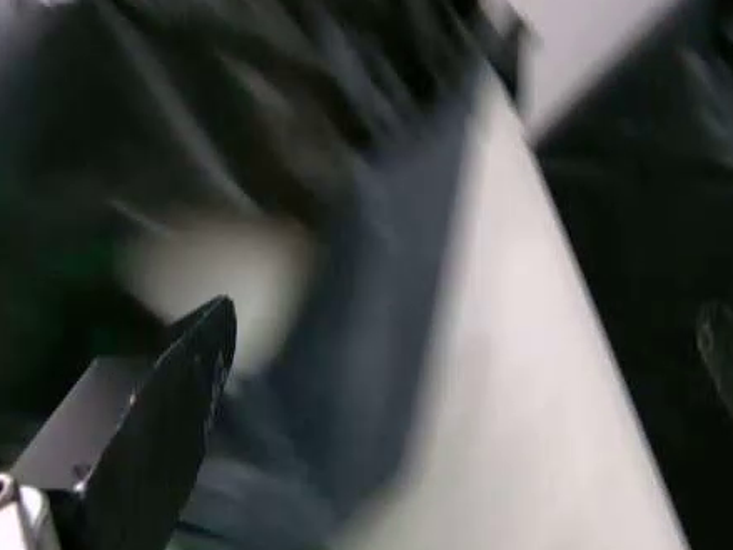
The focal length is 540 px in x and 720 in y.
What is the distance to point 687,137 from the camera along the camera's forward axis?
376 millimetres

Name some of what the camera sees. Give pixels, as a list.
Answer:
- bin wall (545,485)

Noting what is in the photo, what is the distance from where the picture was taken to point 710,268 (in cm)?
36.6

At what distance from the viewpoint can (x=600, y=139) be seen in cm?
41.0

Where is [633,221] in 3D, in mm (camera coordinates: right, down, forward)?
(203, -30, 399)

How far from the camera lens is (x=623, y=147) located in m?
0.401

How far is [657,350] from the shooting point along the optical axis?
39.2 cm

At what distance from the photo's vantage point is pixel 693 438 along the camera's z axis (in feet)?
1.232

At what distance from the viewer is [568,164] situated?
0.425 metres

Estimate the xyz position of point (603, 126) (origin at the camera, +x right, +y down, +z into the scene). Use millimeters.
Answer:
(182, -85, 408)

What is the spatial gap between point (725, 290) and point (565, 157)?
0.449 feet

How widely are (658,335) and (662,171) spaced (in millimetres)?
91

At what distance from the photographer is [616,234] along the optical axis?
40.7cm
